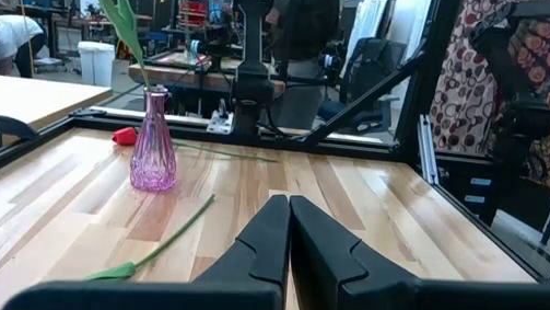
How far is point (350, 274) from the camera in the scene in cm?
6.2

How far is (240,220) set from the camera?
1.575 ft

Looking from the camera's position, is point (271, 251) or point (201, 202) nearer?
point (271, 251)

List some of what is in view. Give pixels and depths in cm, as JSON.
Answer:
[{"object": "red tulip", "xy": [126, 135], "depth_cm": 67.7}]

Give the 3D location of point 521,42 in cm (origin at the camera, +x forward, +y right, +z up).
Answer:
(255.9, 174.2, 79.9)

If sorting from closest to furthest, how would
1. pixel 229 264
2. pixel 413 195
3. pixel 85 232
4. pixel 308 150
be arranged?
pixel 229 264
pixel 85 232
pixel 413 195
pixel 308 150

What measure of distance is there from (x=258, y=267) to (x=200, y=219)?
42.0 centimetres

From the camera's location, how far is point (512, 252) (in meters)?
0.481

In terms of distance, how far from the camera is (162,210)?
18.64 inches

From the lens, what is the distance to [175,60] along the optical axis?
1.994 meters

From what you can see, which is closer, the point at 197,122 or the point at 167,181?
the point at 167,181

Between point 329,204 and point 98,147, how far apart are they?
0.436 m

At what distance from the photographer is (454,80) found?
339.0cm

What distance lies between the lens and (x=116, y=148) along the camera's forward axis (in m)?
0.656

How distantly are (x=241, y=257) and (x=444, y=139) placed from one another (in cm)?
368.9

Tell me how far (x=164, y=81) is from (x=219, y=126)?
1.045 meters

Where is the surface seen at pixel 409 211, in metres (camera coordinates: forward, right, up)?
(0.570, 0.212, -0.090)

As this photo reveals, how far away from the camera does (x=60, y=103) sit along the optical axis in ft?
2.949
